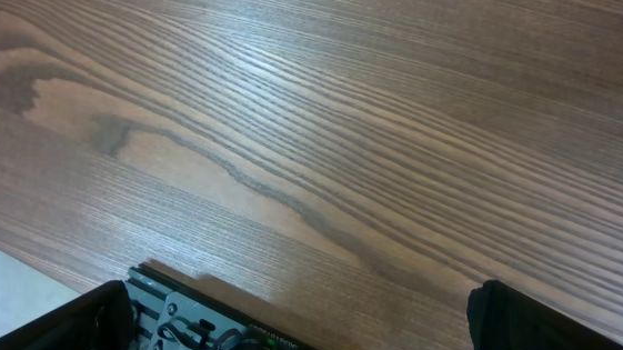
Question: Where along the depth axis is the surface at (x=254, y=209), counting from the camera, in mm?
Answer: 336 mm

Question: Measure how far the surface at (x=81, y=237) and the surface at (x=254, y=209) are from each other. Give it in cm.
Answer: 19.0 cm

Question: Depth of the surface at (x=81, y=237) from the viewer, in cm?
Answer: 36.6 cm

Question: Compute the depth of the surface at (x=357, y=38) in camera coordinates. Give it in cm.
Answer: 32.3 cm

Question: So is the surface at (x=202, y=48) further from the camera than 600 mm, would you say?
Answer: no

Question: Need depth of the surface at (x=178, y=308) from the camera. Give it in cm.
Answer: 31.8 cm

